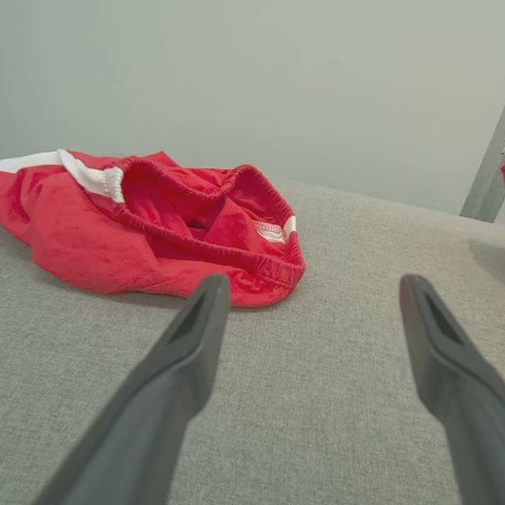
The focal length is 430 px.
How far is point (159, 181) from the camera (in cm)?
30.6
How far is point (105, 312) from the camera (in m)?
0.271
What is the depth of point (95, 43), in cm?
73.8
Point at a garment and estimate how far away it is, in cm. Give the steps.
Pixel: (132, 224)
Opposite edges: (132, 290), (145, 157)
Size in the image = √((145 - 132)² + (290 - 157)²) = 134 px
Real size ≈ 9.3 cm
Distance = focal length × real size / size in the image = 430 × 9.3 / 134 = 29.8 cm
